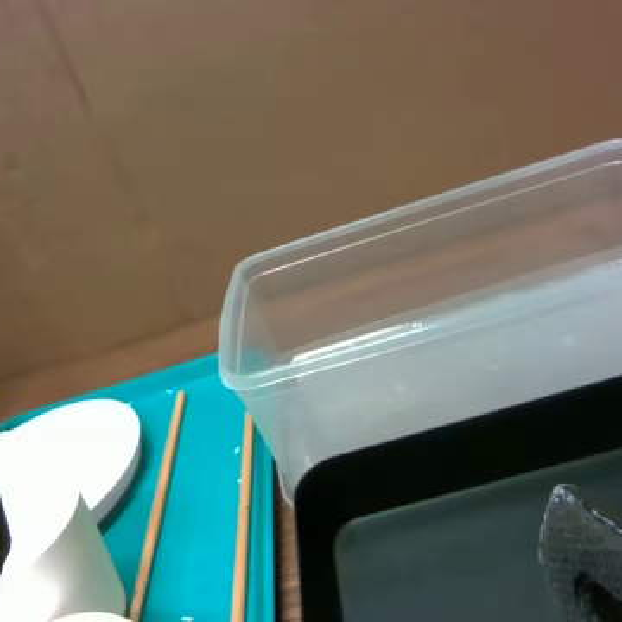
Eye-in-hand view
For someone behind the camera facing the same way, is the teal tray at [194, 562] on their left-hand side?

yes

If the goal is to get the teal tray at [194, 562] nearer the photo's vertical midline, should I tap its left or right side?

left

